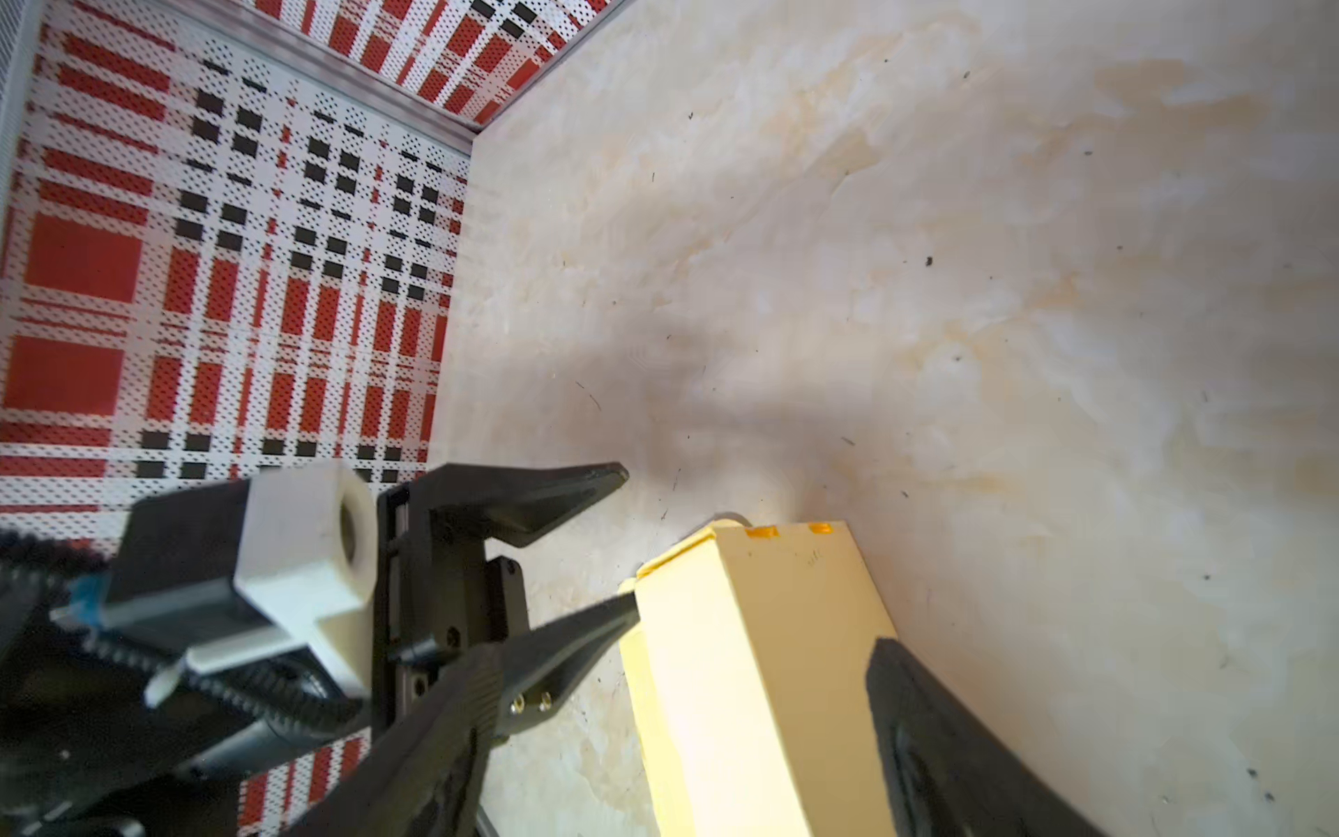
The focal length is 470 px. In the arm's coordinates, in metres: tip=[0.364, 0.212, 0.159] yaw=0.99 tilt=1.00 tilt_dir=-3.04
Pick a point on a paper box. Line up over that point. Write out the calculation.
Paper box: at (761, 653)
Going straight down, the gripper lands at: (920, 602)
Error right in the image ≈ -0.013 m
Error up in the image ≈ -0.005 m
Image right, in the arm's axes = (cos(yaw), sin(yaw)) = (cos(0.99), sin(0.99)) = (0.549, 0.836)
Image up, in the arm's axes = (-sin(yaw), cos(yaw)) = (-0.836, 0.549)
Move = error right · image right + error up · image up = -0.013 · (0.549, 0.836) + (-0.005) · (-0.836, 0.549) = (-0.003, -0.014) m
Goal = tip + move = (0.364, 0.212) + (-0.003, -0.014) = (0.361, 0.198) m
Distance to move = √((-0.003)² + (-0.014)²) = 0.014 m
Lined up already (within 0.02 m)? 0.014 < 0.02, so yes
